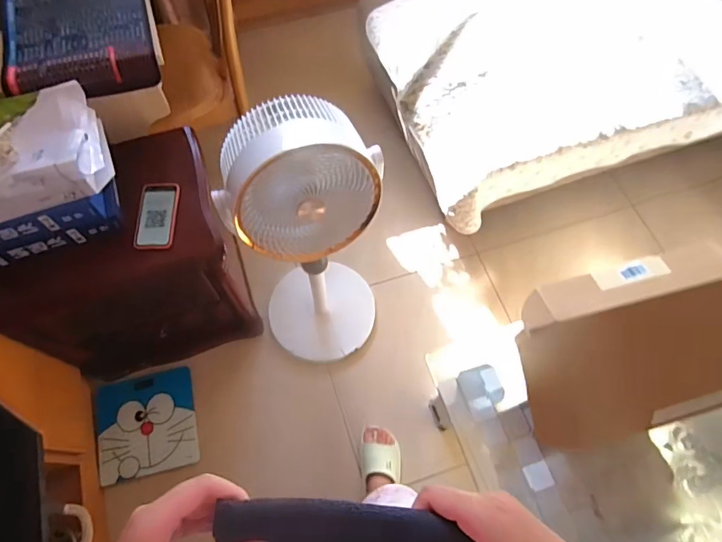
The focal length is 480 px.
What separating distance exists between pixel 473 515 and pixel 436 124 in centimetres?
116.4

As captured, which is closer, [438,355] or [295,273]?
[438,355]

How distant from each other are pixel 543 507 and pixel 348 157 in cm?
74.9

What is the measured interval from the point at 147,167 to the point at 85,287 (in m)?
0.307

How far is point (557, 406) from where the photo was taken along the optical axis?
909mm

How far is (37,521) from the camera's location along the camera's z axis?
103.4cm

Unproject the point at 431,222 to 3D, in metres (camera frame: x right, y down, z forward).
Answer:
(0.237, -0.165, 1.608)

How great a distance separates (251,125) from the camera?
31.63 inches

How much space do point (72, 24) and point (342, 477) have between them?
1.200 meters

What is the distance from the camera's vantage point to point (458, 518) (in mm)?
313

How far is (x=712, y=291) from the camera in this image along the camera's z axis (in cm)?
87.3

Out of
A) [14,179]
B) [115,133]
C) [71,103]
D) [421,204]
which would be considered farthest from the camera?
[421,204]

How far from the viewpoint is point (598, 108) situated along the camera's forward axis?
51.38 inches

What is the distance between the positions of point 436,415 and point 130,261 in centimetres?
89.5

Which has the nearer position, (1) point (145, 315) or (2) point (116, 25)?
(2) point (116, 25)

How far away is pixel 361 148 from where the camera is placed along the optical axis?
839mm

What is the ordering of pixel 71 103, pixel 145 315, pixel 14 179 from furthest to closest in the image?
pixel 145 315 > pixel 71 103 > pixel 14 179

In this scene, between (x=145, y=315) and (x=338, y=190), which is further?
(x=145, y=315)

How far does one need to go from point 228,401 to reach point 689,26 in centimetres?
169.2

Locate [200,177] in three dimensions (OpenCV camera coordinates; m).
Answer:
(-0.371, -0.215, 1.082)

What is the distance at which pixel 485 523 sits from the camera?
306 mm

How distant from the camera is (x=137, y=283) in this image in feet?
3.566

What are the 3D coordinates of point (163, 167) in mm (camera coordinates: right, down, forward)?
(-458, -239, 1085)
